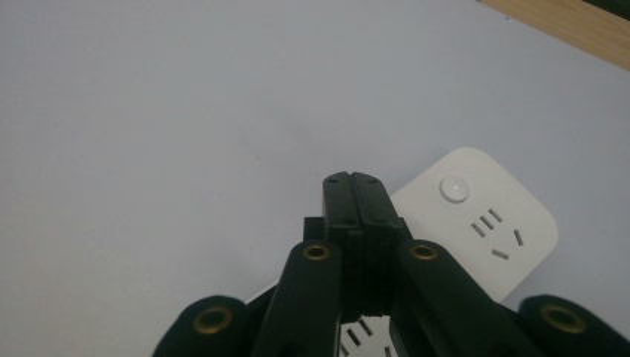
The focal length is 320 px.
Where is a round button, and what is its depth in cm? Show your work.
Location: (453, 186)
Edge pixels: (440, 189), (468, 189)
Size in pixels = 468 - 440 = 28 px
True size: about 1.5 cm
Distance = focal length * true size / size in pixels = 320 * 1.5 / 28 = 17.1 cm
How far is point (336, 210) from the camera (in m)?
0.083
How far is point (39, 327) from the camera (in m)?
0.158
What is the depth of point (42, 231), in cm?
17.8
